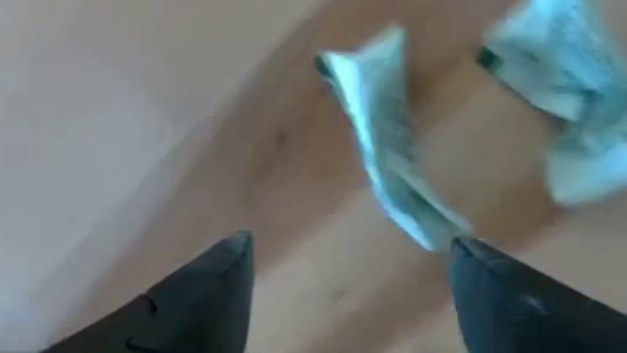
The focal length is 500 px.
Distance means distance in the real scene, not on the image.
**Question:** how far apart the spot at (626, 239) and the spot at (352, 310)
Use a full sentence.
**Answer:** The actual distance between the spot at (626, 239) and the spot at (352, 310) is close to 8.0 centimeters.

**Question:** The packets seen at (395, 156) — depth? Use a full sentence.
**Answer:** The camera is separated from the packets seen at (395, 156) by 12.1 centimeters.

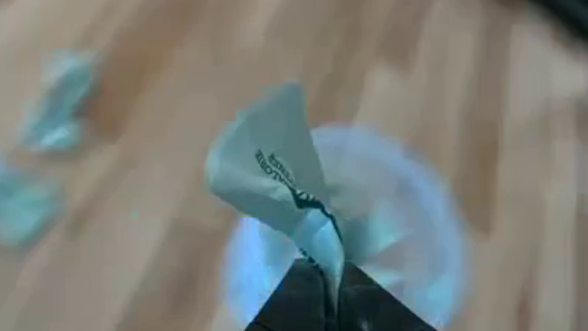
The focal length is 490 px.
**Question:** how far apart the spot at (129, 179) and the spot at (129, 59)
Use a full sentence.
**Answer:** The actual distance between the spot at (129, 179) and the spot at (129, 59) is close to 7.8 centimeters.

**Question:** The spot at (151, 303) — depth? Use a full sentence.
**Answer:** The camera is separated from the spot at (151, 303) by 24.3 centimeters.

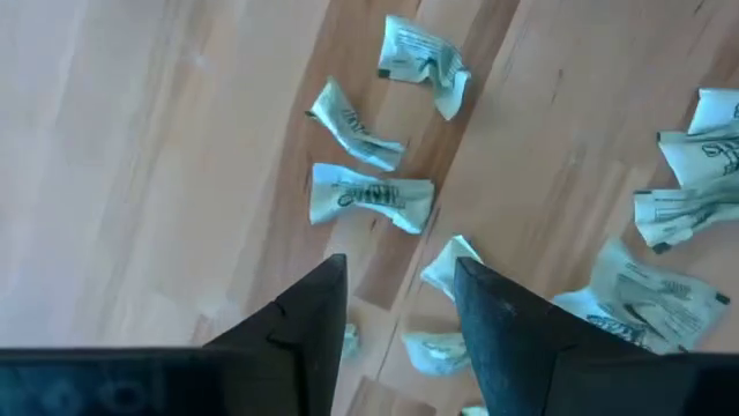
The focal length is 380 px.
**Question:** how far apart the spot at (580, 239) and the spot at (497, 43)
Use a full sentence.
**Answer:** The actual distance between the spot at (580, 239) and the spot at (497, 43) is close to 10.3 centimeters.

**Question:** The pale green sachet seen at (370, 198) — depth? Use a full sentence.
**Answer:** The camera is separated from the pale green sachet seen at (370, 198) by 18.7 centimeters.

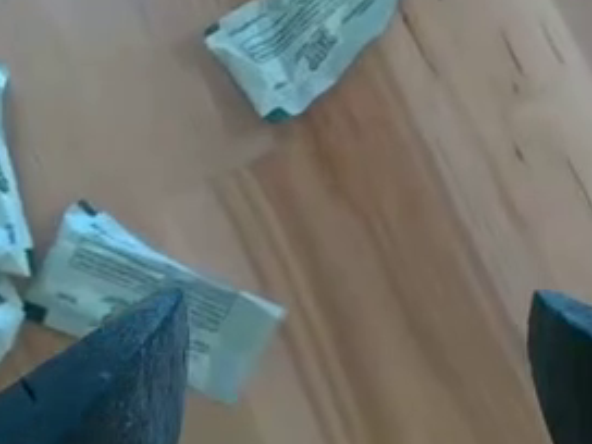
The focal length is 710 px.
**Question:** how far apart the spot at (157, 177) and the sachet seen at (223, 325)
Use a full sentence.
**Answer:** The actual distance between the spot at (157, 177) and the sachet seen at (223, 325) is close to 4.3 centimeters.

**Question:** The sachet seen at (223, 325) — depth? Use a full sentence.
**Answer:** The camera is separated from the sachet seen at (223, 325) by 18.2 centimeters.

